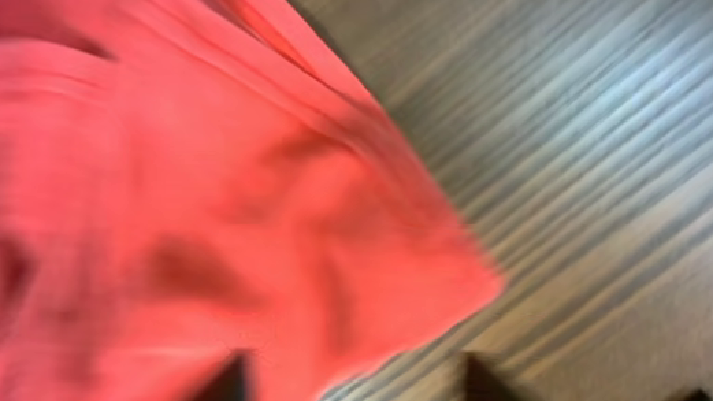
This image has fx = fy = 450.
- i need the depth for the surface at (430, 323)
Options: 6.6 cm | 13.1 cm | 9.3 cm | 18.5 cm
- 18.5 cm
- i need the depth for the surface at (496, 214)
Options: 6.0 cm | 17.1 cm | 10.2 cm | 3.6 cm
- 17.1 cm
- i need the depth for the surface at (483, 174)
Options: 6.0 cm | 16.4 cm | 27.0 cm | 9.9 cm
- 16.4 cm
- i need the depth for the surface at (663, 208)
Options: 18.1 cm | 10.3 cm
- 18.1 cm
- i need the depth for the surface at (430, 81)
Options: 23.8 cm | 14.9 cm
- 14.9 cm
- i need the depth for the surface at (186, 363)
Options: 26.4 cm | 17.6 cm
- 17.6 cm
